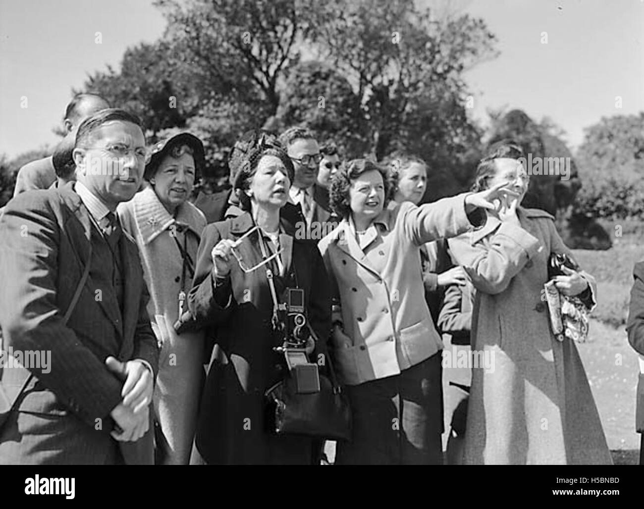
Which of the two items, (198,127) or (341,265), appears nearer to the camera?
(341,265)

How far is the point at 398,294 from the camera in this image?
3797 millimetres

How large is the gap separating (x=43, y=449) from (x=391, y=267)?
196cm

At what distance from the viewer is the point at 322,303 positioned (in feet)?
12.0

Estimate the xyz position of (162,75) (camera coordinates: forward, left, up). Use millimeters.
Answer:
(24719, 5407, 6078)

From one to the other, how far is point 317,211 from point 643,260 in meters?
2.03

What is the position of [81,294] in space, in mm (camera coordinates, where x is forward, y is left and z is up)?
(2568, 844, -140)

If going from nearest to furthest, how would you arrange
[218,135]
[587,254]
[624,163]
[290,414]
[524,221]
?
[290,414] < [524,221] < [587,254] < [218,135] < [624,163]

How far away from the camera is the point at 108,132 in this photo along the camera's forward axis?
2.78 metres

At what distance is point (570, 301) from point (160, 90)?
2269 cm

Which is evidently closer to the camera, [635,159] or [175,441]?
[175,441]

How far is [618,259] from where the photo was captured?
1488 centimetres

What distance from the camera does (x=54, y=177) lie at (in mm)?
3742

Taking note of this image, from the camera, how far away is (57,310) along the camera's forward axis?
2408 millimetres

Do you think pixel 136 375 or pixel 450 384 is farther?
pixel 450 384

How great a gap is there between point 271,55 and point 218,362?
802 inches

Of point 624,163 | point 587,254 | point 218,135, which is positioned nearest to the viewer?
point 587,254

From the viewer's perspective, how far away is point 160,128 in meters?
23.2

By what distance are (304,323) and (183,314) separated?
0.60m

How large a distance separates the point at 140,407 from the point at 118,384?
0.12 meters

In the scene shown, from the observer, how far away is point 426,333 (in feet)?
12.5

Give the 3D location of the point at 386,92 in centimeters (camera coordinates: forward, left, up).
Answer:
(2223, -195, 492)

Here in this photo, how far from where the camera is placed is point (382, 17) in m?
22.3
